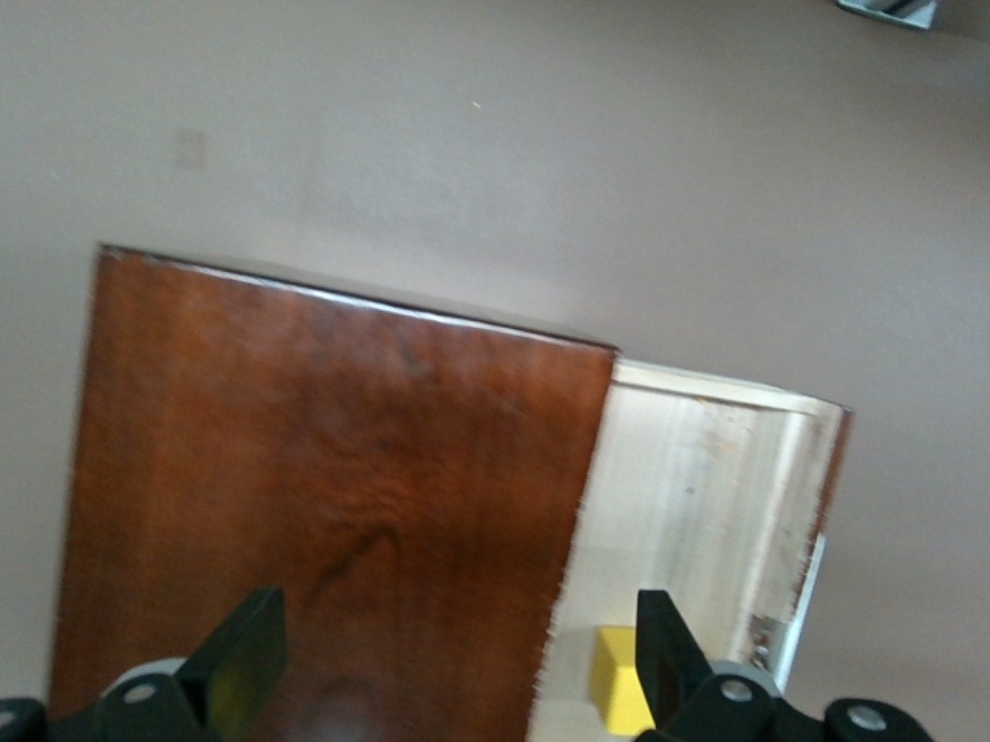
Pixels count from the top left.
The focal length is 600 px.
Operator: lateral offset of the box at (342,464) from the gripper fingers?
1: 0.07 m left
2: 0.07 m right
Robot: 1
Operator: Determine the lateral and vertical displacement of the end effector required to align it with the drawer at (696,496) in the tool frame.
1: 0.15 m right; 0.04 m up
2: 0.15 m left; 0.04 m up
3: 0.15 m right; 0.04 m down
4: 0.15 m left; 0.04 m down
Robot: 3
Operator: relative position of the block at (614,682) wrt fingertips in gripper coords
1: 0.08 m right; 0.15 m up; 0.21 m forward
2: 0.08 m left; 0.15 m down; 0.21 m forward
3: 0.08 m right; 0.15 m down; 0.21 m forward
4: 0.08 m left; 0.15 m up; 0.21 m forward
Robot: 3
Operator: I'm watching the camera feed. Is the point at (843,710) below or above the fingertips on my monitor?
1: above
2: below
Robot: 2
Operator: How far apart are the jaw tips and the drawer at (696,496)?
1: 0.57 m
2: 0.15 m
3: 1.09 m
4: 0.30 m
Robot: 4
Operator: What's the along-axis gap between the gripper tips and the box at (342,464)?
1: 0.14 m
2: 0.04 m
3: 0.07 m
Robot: 1
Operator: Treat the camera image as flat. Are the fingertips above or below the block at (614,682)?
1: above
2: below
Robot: 1
